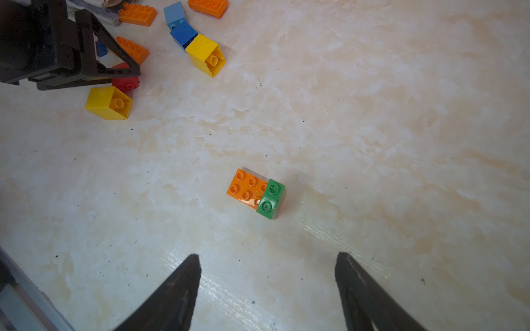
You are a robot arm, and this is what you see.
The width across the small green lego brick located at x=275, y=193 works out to 2.0 centimetres.
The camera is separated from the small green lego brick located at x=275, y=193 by 17.2 centimetres.
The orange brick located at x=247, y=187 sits 21.5 centimetres from the camera.
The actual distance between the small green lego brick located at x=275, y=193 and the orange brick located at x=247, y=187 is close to 5.2 centimetres.
